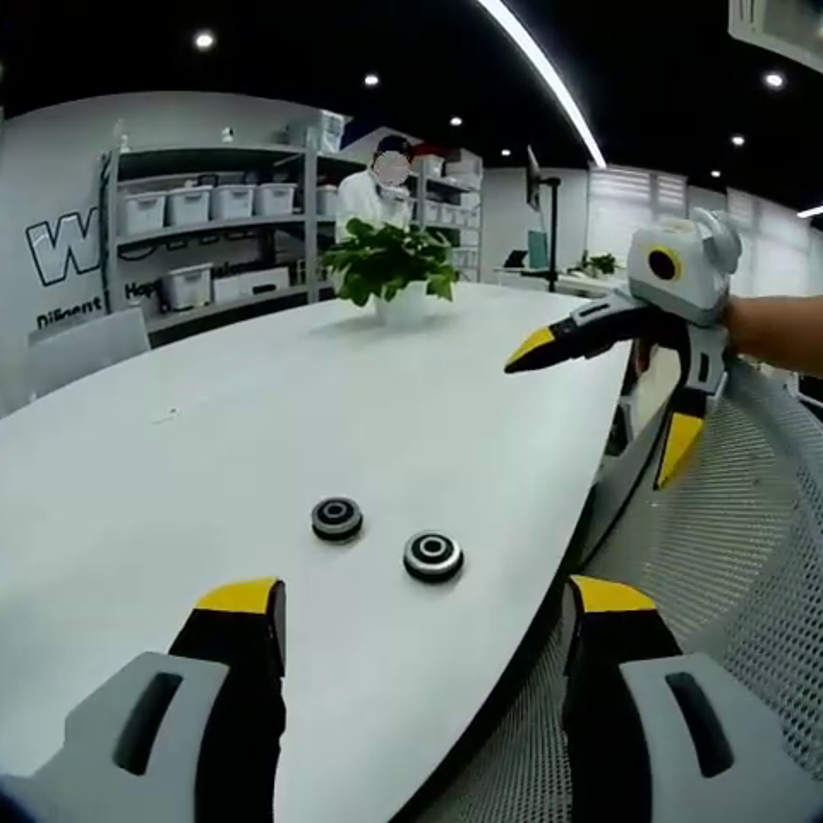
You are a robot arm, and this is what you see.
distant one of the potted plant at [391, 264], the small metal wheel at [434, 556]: potted plant
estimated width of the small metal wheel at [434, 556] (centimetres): 4.3
